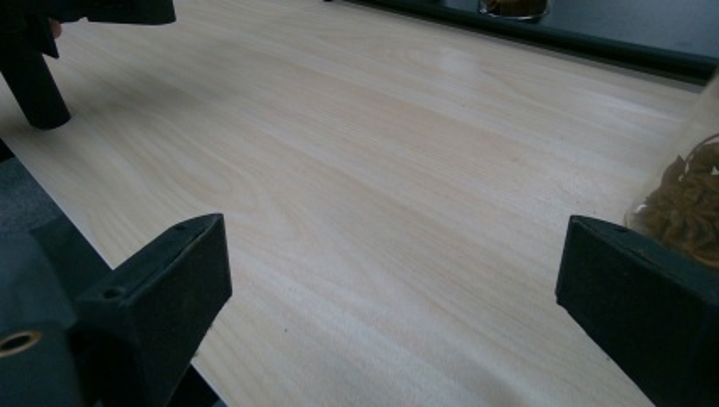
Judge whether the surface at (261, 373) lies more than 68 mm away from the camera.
Yep.

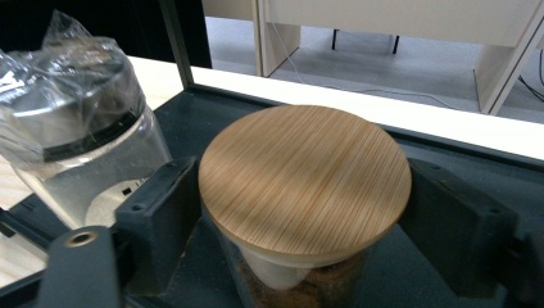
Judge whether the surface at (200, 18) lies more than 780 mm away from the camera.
Yep.

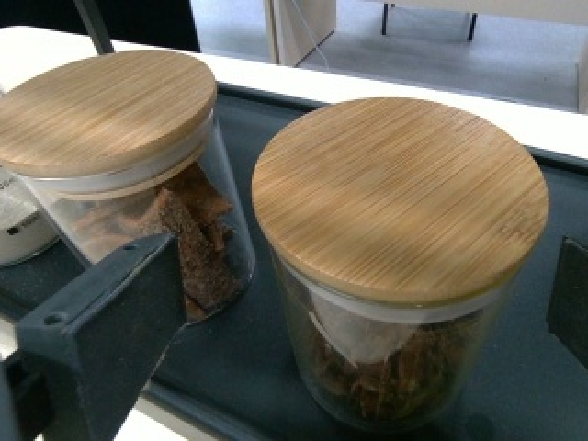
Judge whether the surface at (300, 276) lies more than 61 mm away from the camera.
Yep.

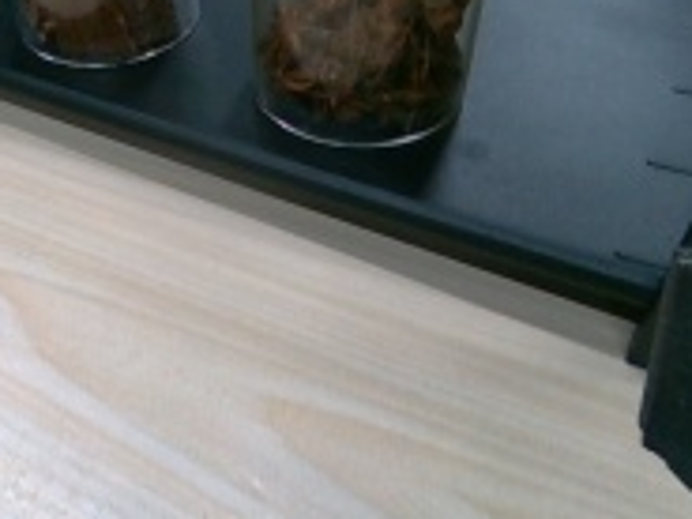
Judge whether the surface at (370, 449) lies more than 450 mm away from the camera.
Nope.

